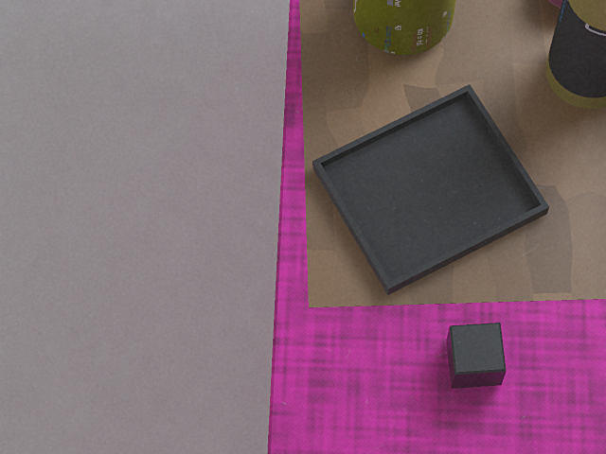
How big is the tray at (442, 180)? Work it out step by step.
Actual span: about 11.5 cm
Edges: (348, 229), (509, 147)
Span in the image = sqrt((509 - 348)^2 + (229 - 147)^2) = 181 px
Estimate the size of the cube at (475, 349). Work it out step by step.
Actual span: about 3.8 cm
Edges: (474, 325), (478, 386)
Span in the image = sqrt((478 - 474)^2 + (386 - 325)^2) = 61 px
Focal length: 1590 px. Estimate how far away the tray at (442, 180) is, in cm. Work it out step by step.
Distance = focal length * actual span / span in the image = 1590 * 11.5 / 181 = 101.0 cm
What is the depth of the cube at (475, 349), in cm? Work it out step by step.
Distance = focal length * actual span / span in the image = 1590 * 3.8 / 61 = 99.0 cm
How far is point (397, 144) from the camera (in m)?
1.01
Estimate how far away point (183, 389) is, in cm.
168.0
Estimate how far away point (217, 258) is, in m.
1.74
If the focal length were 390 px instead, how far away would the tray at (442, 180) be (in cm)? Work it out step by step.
Distance = focal length * actual span / span in the image = 390 * 11.5 / 181 = 24.8 cm
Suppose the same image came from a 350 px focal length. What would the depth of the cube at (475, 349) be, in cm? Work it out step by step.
Distance = focal length * actual span / span in the image = 350 * 3.8 / 61 = 21.8 cm
